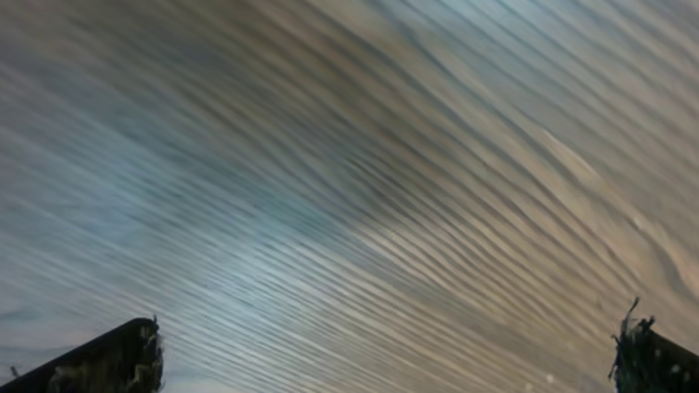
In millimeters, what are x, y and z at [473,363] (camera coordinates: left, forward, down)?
(-56, 209, 75)

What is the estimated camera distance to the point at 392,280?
0.19 meters

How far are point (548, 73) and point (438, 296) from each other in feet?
0.32

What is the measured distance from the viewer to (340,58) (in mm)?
143

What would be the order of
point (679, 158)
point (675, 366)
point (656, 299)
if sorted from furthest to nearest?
point (656, 299) → point (679, 158) → point (675, 366)

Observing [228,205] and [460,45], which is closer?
[460,45]

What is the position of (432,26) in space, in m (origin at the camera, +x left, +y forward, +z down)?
(-0.025, 0.140, -0.052)

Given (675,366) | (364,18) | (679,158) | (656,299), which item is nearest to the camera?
(675,366)

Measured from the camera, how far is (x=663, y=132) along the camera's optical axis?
0.16 meters

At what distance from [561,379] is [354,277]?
118 millimetres

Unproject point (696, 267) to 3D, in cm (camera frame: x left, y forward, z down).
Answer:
(-14.8, 18.7, 3.0)

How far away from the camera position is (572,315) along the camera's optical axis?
19.7 cm

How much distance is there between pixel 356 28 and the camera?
14.0cm

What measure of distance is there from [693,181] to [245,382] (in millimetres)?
200

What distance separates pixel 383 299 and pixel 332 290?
21 mm

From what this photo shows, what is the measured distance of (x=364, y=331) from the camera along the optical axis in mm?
198

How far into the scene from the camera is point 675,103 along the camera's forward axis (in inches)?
5.97

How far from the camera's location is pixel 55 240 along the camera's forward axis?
0.17m

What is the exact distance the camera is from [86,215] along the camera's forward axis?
0.17m

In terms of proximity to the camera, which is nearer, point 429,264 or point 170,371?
point 429,264

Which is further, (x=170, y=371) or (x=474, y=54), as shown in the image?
(x=170, y=371)

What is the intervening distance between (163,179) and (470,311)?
0.421 ft

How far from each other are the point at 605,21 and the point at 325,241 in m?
0.12
